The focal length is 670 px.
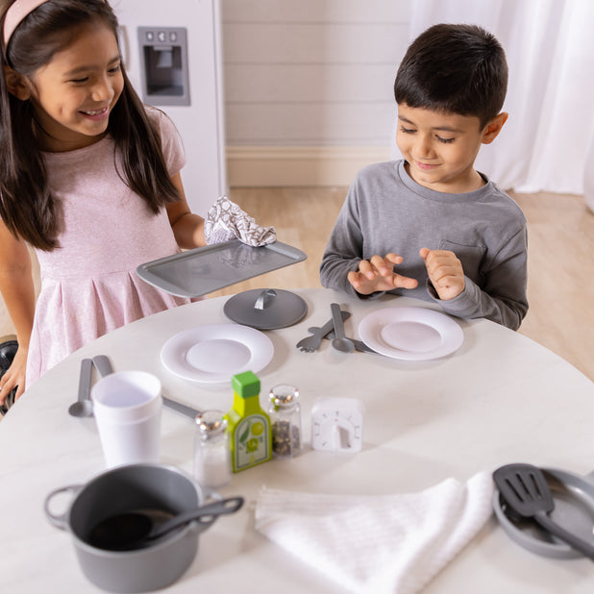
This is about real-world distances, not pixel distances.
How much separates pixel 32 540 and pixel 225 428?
0.75 ft

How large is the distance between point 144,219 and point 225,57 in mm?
2093

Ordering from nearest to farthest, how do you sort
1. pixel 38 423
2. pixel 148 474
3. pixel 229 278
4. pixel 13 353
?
pixel 148 474
pixel 38 423
pixel 229 278
pixel 13 353

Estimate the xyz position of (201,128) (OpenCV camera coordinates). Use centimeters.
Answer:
(-40, -70, 281)

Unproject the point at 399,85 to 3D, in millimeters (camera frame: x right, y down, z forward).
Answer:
(184, -381, 1200)

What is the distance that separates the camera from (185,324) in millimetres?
1104

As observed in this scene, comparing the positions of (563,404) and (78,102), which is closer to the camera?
(563,404)

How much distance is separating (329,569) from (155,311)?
87 cm

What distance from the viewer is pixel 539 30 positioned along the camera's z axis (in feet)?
10.3

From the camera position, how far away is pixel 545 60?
3.22 meters

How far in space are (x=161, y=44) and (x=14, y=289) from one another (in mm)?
1583

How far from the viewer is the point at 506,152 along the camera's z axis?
11.2 ft

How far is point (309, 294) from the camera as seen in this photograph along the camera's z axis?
1202 millimetres

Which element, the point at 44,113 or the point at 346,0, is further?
the point at 346,0

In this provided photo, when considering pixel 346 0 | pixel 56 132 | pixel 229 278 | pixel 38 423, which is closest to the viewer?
pixel 38 423

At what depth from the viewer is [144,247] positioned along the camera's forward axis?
1410 millimetres

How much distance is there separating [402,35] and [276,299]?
8.14ft

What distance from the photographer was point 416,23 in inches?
122

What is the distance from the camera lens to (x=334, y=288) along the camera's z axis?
1229 millimetres

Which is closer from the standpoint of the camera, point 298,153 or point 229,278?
point 229,278

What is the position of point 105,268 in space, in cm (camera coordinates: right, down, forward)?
(-39, -6, 139)

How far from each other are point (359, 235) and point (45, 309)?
663mm

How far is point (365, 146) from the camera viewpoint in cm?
351
